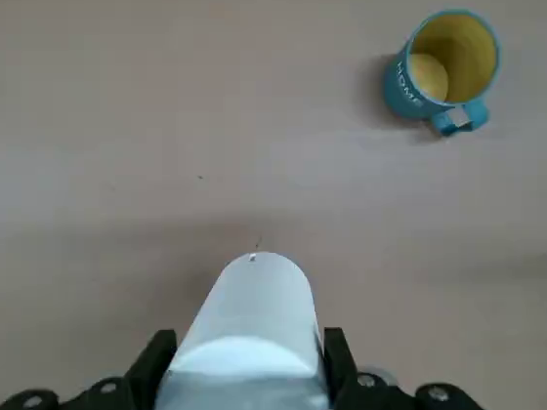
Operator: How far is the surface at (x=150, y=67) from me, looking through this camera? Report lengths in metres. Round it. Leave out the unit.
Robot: 0.42
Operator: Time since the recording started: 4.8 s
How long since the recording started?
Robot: It has been 4.8 s since the recording started.
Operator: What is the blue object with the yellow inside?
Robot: It is a mug with a handle.
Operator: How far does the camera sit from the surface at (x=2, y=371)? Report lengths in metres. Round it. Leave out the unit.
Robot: 0.43
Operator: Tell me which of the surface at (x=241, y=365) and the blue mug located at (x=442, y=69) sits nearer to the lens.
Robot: surface at (x=241, y=365)
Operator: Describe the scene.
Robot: A plain, light beige-grey surface fills most of the view, with a blue mug at the upper right. At the bottom, a pale, rounded object sits between two black gripper fingers.
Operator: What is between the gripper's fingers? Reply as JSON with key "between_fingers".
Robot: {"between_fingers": "pale, smooth, rounded object"}
